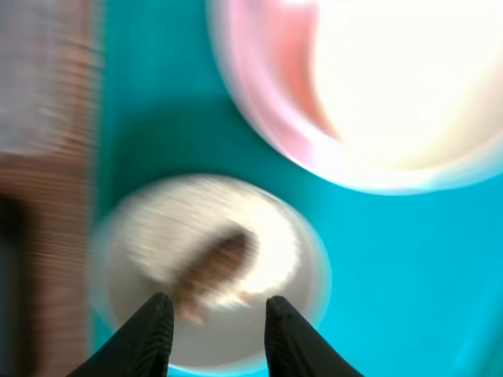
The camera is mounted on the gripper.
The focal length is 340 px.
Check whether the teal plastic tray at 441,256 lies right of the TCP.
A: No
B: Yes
B
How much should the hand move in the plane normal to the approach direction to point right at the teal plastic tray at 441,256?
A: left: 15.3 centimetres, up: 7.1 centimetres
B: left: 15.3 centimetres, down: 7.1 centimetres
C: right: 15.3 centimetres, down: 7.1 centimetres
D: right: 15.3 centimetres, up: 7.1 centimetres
C
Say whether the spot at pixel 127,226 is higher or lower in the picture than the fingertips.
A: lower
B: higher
B
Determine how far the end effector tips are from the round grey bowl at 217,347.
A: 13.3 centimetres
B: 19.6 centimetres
A
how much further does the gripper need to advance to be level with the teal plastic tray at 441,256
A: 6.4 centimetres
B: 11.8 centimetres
B
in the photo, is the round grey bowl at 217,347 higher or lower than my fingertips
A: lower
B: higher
A
